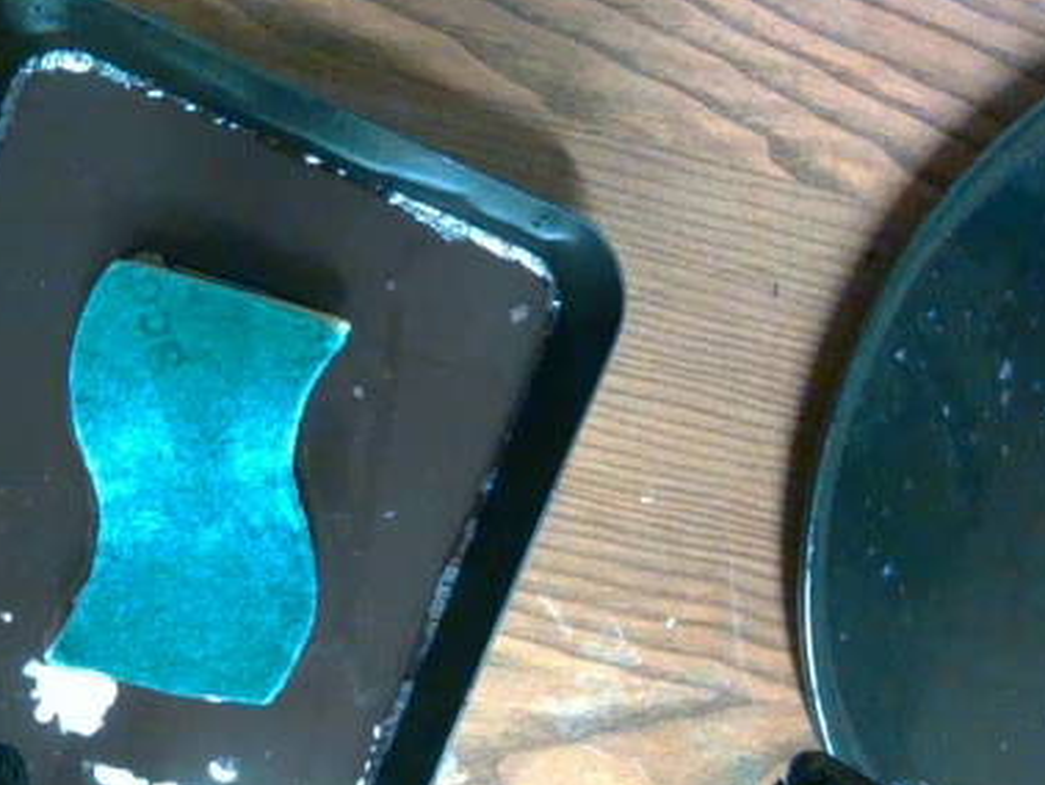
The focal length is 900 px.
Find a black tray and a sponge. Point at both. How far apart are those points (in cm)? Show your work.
Black tray: at (20, 20), depth: about 23.9 cm
Sponge: at (205, 355), depth: about 24.6 cm
Offset in the image plane: about 10.2 cm
Depth offset = 24.6 - 23.9 = 0.7 cm
Straight-line distance = sqrt(offset in the image plane^2 + depth offset^2) = sqrt(10.2^2 + 0.7^2) = 10.2 cm
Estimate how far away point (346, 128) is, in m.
0.253
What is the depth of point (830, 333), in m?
0.313
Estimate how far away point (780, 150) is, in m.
0.300
